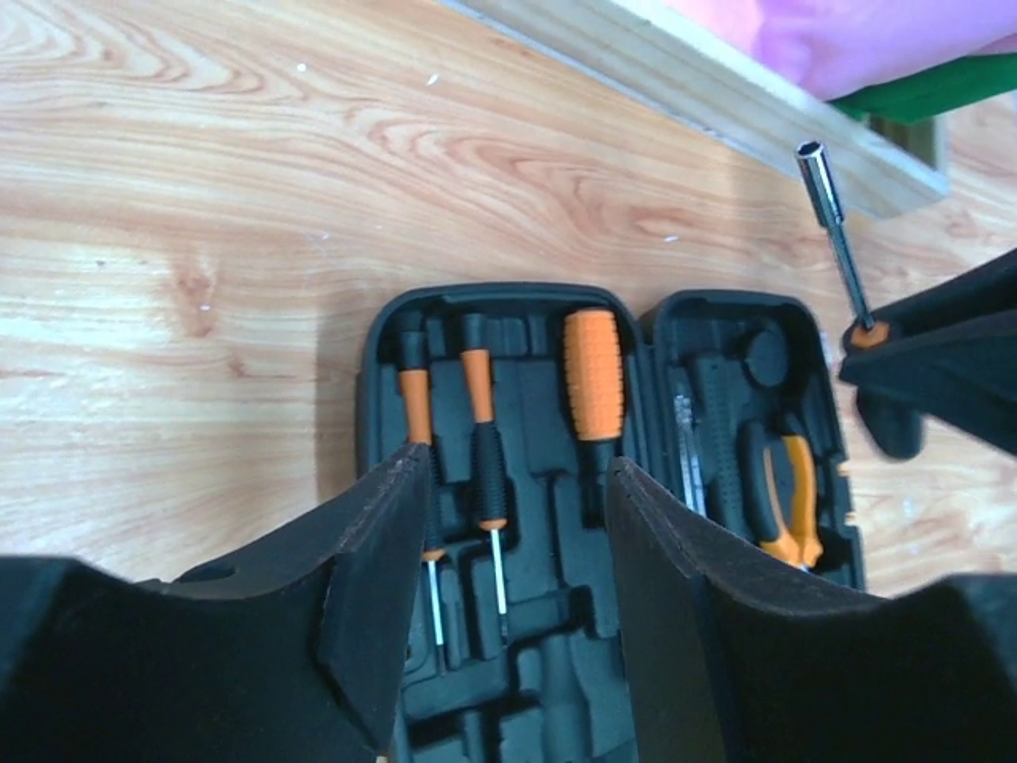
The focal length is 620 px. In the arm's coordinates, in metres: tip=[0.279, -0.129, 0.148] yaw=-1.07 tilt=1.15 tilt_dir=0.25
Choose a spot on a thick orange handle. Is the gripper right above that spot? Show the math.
Thick orange handle: pixel (595, 374)
Where the gripper would land: (360, 485)
Offset right in the picture ≈ 0.099 m
Offset up in the picture ≈ 0.055 m
Picture right, in the arm's axes = (cos(yaw), sin(yaw)) = (cos(-1.07), sin(-1.07)) = (0.480, -0.877)
Picture up, in the arm's axes = (-sin(yaw), cos(yaw)) = (0.877, 0.480)
Move = offset right × picture right + offset up × picture up = 0.099 × (0.480, -0.877) + 0.055 × (0.877, 0.480) = (0.096, -0.060) m
Target = tip + move = (0.279, -0.129) + (0.096, -0.060) = (0.375, -0.189) m
Length of the move = √(0.096² + (-0.060)²) = 0.113 m
Lined up (within 0.02 m)? 0.113 ≥ 0.02, so no
